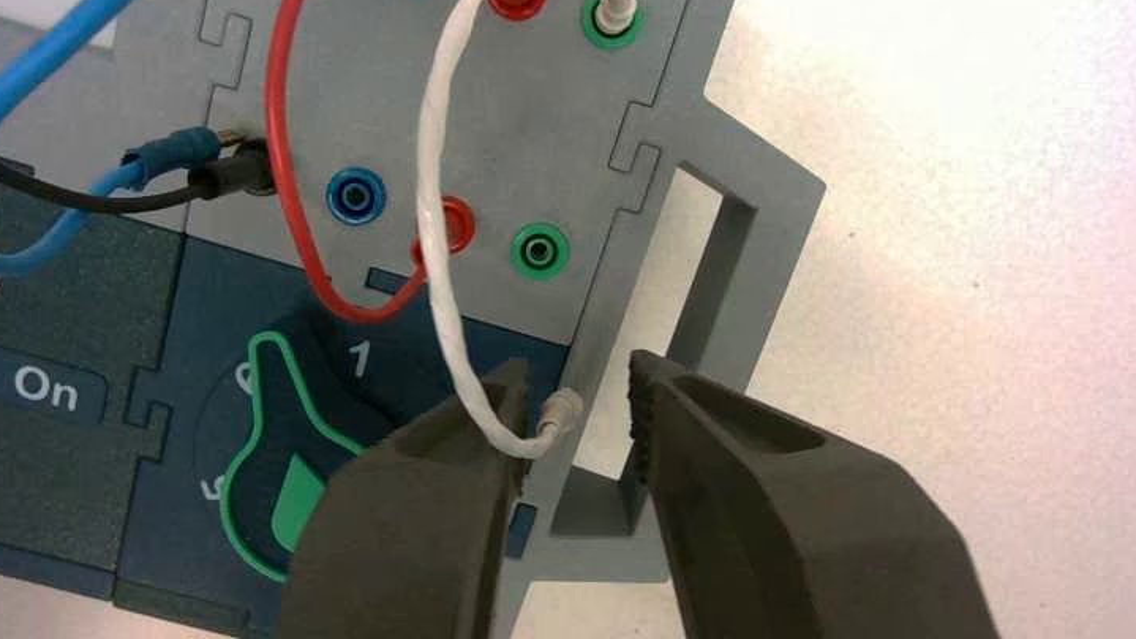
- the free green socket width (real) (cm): 1.4
